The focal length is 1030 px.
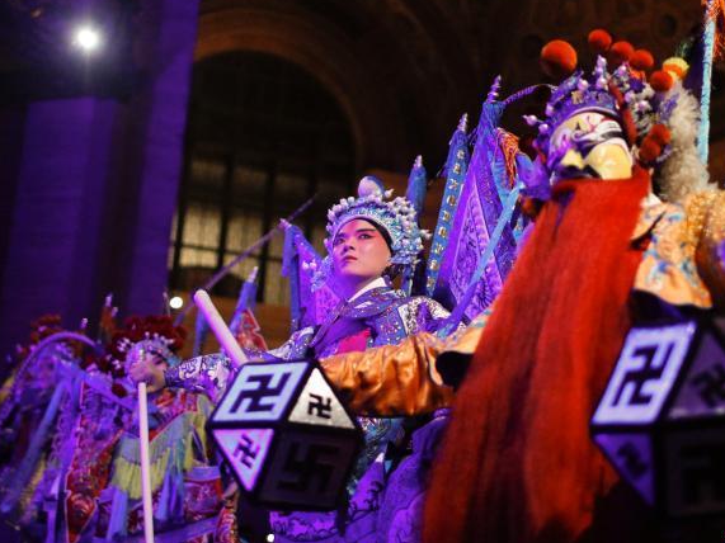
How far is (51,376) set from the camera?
8252 millimetres

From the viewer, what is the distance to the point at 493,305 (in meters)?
2.77

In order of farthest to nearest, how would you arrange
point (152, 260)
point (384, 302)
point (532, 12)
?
point (532, 12) → point (152, 260) → point (384, 302)

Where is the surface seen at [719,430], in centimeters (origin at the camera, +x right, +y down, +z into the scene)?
(67, 30, 196)

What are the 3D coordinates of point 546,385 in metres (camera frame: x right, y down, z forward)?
(0.42, 0.26, 2.37)

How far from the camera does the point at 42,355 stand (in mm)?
8278

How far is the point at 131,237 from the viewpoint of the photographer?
10.9 m

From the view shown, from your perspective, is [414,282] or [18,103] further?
[18,103]

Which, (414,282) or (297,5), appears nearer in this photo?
(414,282)

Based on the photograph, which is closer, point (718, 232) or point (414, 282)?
point (718, 232)

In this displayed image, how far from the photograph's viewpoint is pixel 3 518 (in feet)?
26.8

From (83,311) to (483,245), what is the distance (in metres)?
7.19

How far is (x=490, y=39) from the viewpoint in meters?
18.2

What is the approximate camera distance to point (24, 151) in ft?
38.4

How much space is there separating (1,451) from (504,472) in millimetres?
7100

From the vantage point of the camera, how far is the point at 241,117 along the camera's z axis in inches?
782

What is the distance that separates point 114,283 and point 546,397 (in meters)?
9.04

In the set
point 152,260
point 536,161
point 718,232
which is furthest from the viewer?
point 152,260

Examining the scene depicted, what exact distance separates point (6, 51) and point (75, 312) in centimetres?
444

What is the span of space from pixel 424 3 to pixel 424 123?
7.48 ft

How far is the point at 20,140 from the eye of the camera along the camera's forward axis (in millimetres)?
12667

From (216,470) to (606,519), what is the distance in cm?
372

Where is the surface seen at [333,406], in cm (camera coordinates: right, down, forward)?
(-7, 34, 261)
